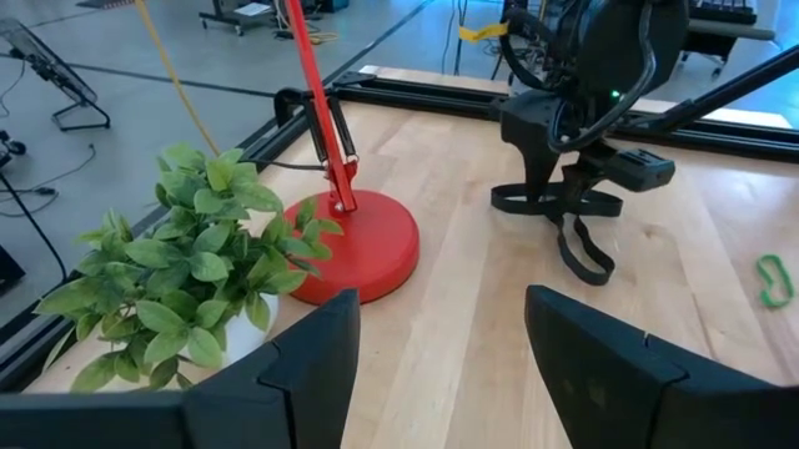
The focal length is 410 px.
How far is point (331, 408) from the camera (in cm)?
7.8
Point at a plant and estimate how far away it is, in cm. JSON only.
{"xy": [167, 282], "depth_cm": 21.5}
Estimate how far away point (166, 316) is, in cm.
21.1
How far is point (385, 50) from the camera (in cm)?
352.3
